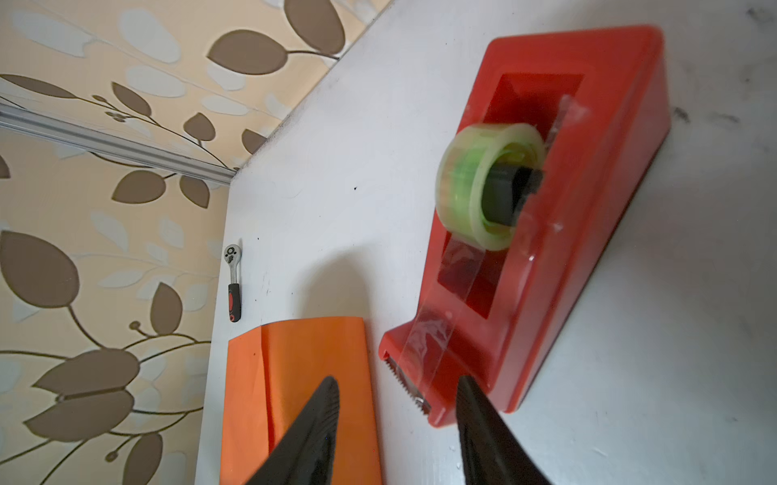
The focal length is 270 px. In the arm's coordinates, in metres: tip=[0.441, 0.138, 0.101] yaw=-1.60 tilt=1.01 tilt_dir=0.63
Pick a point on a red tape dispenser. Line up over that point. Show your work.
Red tape dispenser: pixel (609, 147)
Going straight down, the gripper lands at: (434, 379)
Offset right in the image ≈ 0.069 m
Offset up in the image ≈ 0.072 m
Image right, in the arm's axes = (cos(yaw), sin(yaw)) = (cos(-1.60), sin(-1.60)) = (-0.029, -1.000)
Image up, in the arm's axes = (-sin(yaw), cos(yaw)) = (1.000, -0.029)
Move = offset right · image right + offset up · image up = 0.069 · (-0.029, -1.000) + 0.072 · (1.000, -0.029) = (0.070, -0.071) m
Goal = tip + move = (0.441, 0.138) + (0.070, -0.071) = (0.511, 0.067) m
Length of the move = √(0.070² + (-0.071)²) = 0.100 m
Lined up before the move (within 0.02 m)? 0.100 ≥ 0.02, so no
